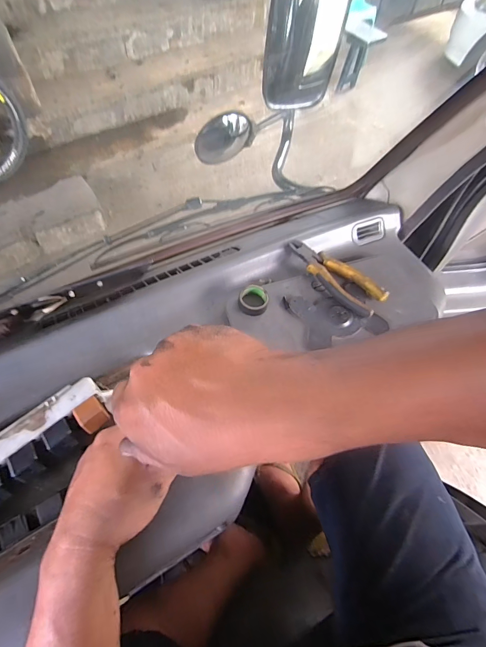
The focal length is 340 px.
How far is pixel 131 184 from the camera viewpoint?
2246 mm

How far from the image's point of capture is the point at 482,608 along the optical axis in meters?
0.441

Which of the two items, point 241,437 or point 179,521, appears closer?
point 241,437

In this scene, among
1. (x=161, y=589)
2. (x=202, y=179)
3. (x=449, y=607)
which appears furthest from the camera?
(x=202, y=179)

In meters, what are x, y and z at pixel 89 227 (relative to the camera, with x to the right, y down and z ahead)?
(-0.940, -0.588, 2.023)

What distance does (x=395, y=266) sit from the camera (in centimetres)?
53.6

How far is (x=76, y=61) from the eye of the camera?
214.9 centimetres

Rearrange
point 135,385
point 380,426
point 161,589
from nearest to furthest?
point 380,426 → point 135,385 → point 161,589

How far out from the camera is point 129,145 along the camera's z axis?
2.265 metres

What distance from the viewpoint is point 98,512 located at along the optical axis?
12.25 inches

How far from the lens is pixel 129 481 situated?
0.324 m

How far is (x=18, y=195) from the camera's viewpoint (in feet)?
6.444

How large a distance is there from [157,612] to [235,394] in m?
0.540

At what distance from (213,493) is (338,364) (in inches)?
9.74

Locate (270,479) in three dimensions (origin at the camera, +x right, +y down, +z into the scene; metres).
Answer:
(0.063, 0.378, 0.871)

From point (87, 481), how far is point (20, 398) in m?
0.151

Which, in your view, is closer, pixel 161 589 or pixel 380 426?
pixel 380 426

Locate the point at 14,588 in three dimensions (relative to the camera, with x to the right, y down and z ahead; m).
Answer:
(-0.213, 0.245, 0.328)

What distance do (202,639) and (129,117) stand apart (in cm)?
278.7

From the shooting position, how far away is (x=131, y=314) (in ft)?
1.479

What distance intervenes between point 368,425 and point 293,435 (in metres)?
0.042

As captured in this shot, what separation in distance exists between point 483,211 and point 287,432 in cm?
62.6

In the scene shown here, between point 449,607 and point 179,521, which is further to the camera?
point 449,607
